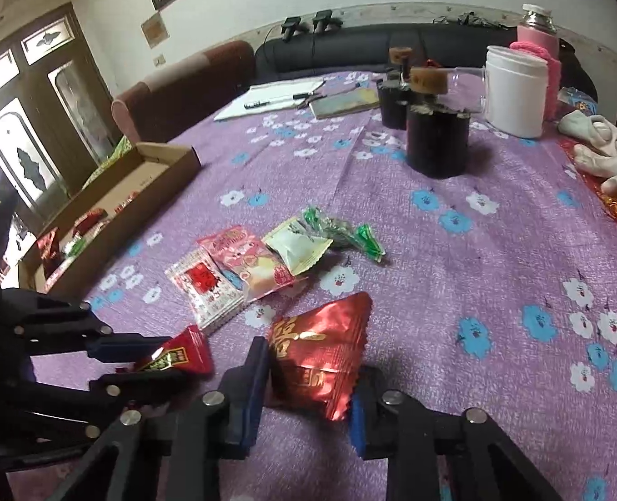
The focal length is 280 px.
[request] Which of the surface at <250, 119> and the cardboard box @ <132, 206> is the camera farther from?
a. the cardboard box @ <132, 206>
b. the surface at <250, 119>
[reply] b
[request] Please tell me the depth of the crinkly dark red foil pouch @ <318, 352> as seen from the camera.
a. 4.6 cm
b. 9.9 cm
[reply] b
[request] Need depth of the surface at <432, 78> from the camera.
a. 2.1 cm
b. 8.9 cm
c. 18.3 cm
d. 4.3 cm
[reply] c
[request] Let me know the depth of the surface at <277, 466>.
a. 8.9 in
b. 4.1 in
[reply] b
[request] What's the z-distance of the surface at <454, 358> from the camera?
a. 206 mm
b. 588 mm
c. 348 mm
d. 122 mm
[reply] d
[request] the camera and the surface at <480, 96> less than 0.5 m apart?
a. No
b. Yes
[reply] b
